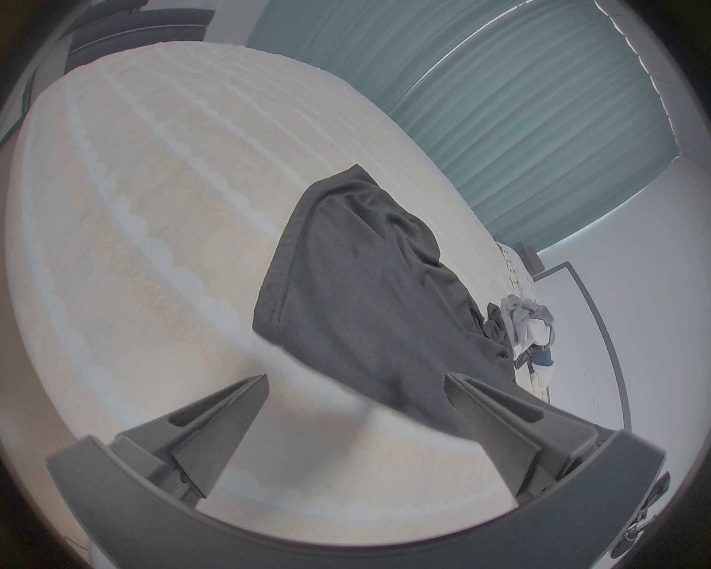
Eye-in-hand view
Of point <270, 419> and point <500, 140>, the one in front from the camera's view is point <270, 419>.
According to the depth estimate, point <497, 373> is 26.1 cm from the camera.
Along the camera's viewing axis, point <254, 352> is 10.3 cm out.
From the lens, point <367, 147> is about 36.2 cm away.
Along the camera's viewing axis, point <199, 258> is 10.3 cm out.
